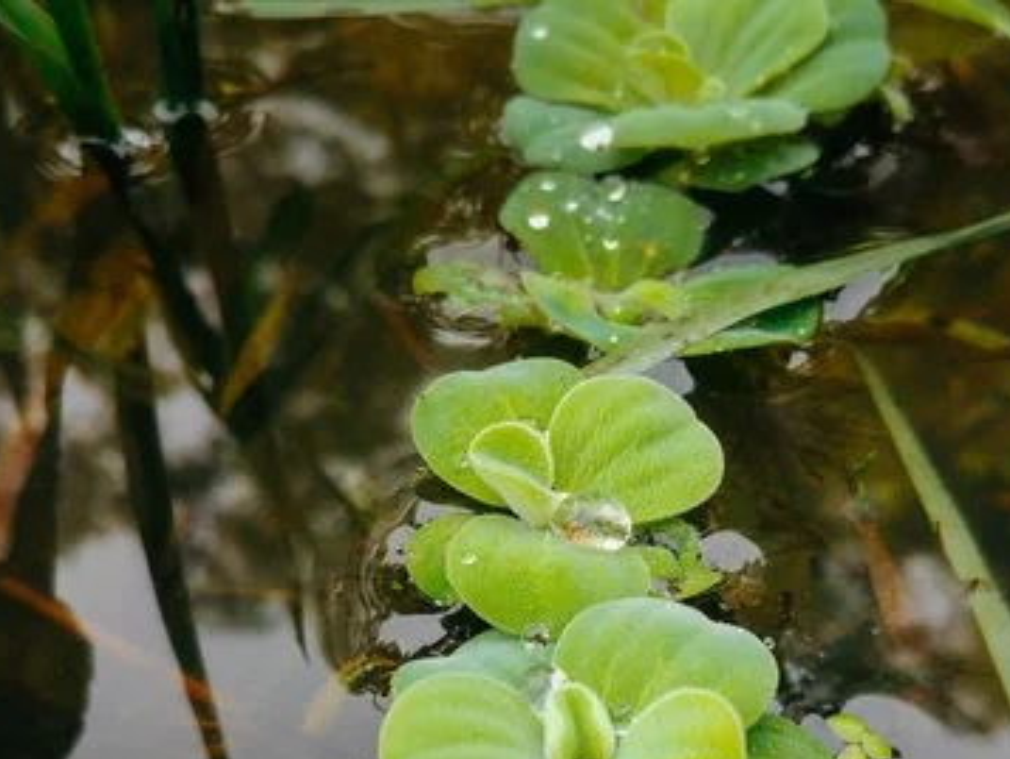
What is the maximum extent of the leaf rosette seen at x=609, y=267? 66 millimetres
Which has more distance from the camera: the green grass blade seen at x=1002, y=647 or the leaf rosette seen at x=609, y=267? The leaf rosette
